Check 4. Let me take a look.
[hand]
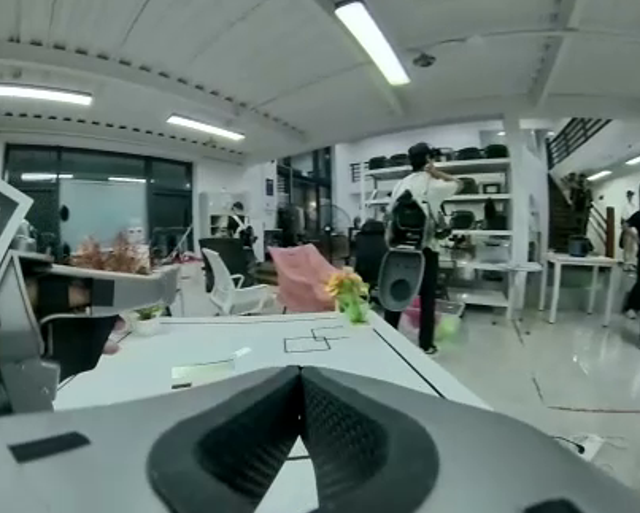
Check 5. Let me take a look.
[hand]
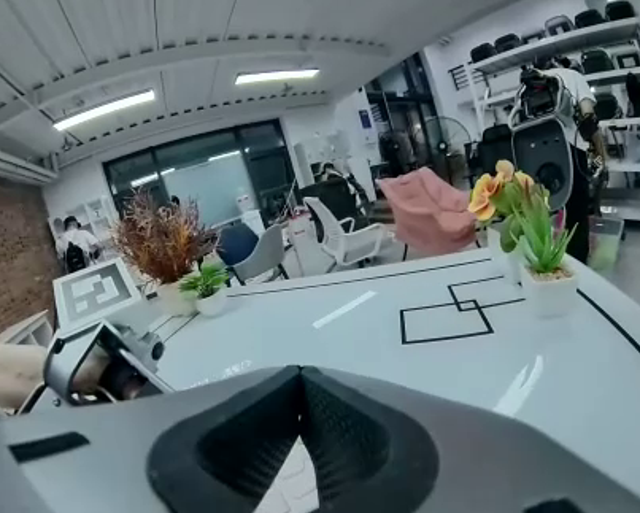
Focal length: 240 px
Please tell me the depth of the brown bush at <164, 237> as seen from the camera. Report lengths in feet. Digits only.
1.3

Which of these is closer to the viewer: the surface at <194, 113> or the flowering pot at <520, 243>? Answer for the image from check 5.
flowering pot at <520, 243>

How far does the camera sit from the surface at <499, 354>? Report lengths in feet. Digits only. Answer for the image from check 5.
0.6

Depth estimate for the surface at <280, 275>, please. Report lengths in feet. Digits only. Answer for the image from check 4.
7.5

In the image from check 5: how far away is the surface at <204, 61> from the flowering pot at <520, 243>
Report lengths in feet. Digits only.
10.4

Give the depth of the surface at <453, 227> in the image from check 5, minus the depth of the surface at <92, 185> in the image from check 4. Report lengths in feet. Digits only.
-4.2

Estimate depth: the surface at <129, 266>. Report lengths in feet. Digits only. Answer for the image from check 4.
1.6

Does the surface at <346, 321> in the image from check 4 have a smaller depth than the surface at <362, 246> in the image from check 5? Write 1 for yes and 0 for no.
1

